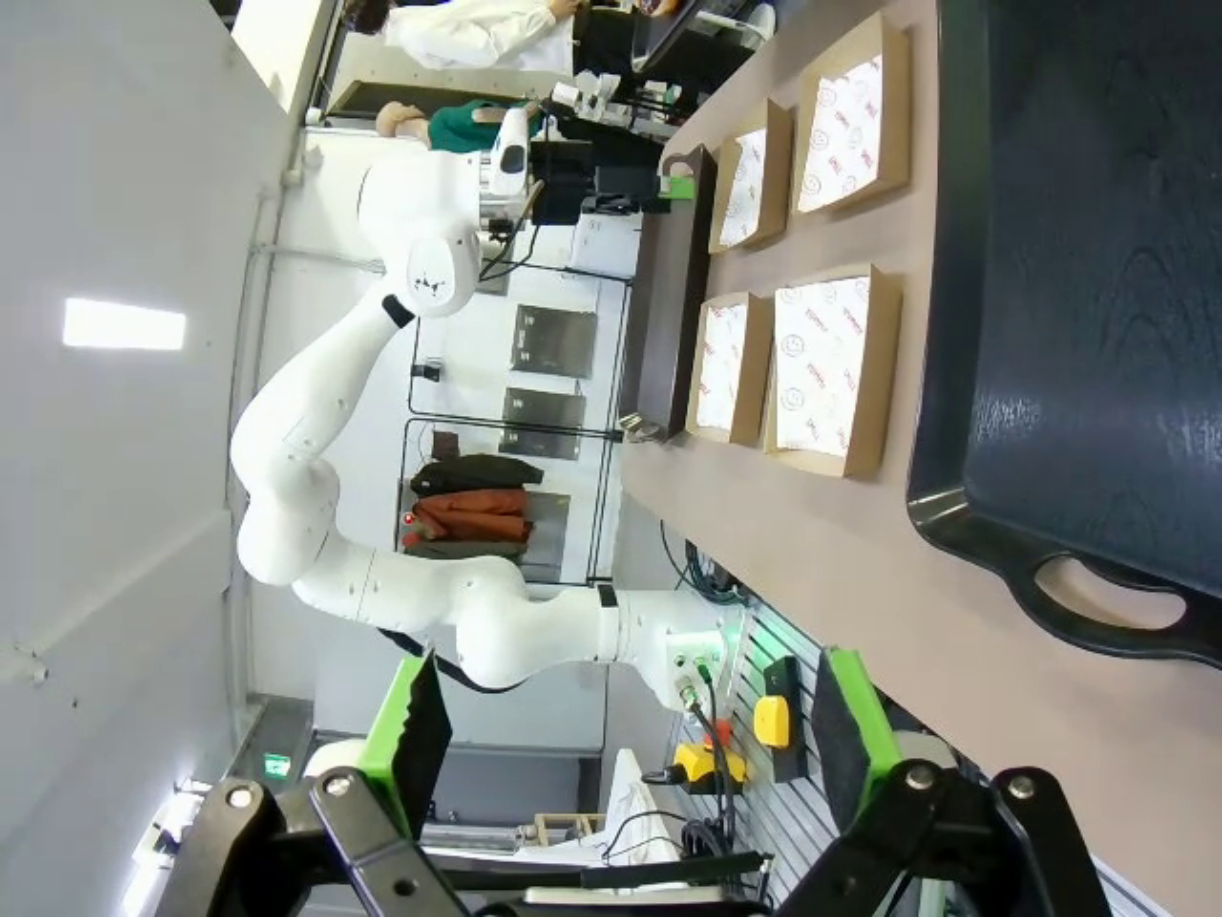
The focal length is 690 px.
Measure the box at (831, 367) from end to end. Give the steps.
Physical size ≈ 15.1 cm
Endpoints: (822, 473), (841, 269)
Apparent size = sqrt((841 - 822)^2 + (473 - 269)^2) = 205 px
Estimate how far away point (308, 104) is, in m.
3.94
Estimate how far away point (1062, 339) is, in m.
0.28
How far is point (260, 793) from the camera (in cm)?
8.5
